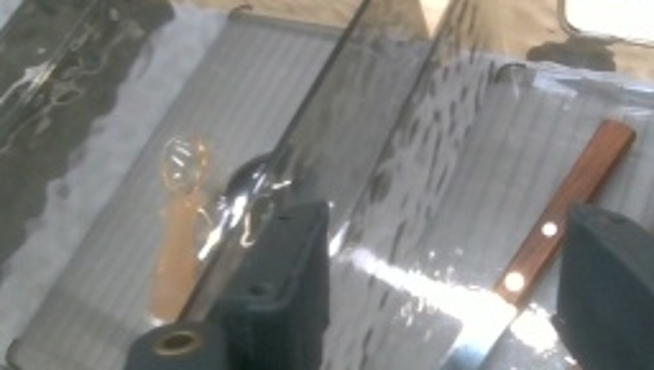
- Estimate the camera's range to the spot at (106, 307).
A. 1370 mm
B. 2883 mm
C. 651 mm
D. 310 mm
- D. 310 mm
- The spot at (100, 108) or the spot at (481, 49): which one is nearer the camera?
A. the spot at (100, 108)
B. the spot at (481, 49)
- B. the spot at (481, 49)
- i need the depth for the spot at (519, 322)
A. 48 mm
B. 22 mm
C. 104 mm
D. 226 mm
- D. 226 mm
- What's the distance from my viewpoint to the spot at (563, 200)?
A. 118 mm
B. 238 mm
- B. 238 mm
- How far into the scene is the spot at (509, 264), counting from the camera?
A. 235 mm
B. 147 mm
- A. 235 mm
